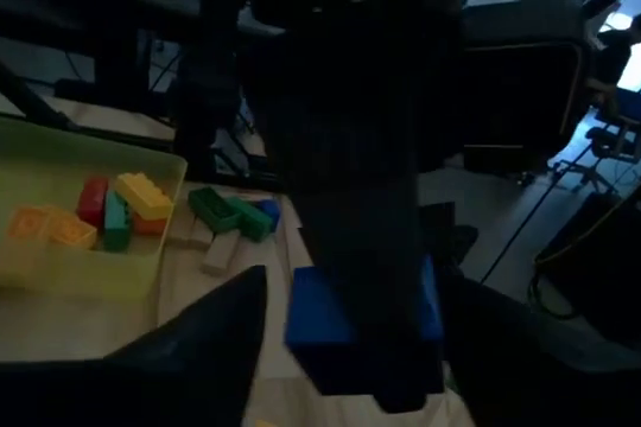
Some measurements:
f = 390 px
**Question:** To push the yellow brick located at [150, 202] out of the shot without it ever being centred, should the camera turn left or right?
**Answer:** right

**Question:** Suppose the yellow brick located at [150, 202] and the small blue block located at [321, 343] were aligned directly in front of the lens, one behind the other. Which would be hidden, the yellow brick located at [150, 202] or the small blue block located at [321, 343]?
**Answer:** the yellow brick

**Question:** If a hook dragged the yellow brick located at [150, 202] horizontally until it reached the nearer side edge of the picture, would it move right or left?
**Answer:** left

